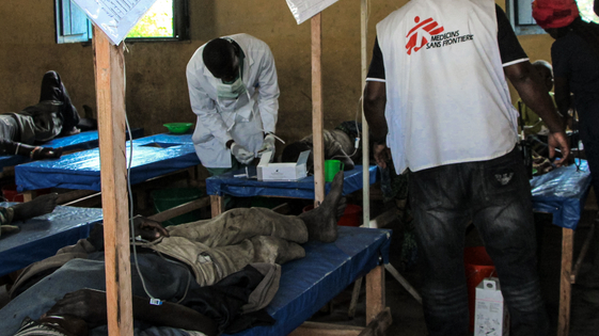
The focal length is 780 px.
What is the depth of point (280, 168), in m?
3.56
